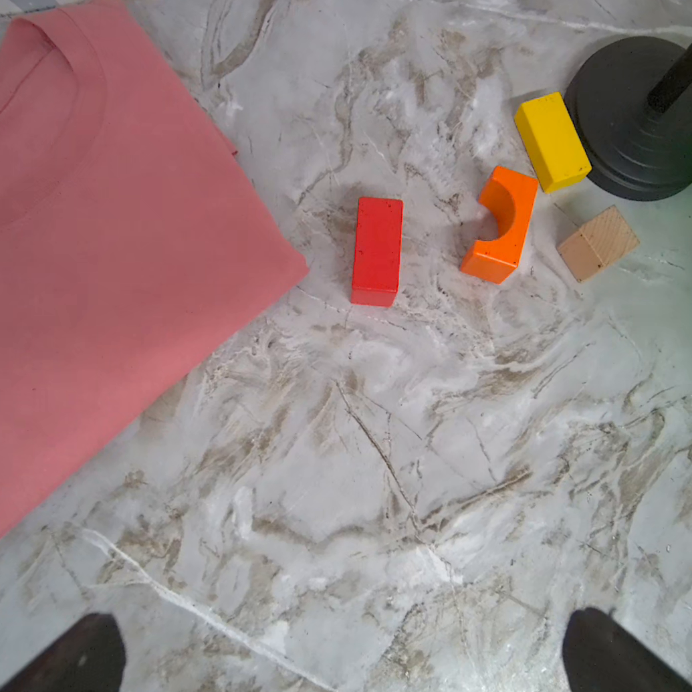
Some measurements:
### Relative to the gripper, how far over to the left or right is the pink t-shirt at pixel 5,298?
22.3 centimeters left

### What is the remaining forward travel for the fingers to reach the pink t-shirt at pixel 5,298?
21.9 centimeters

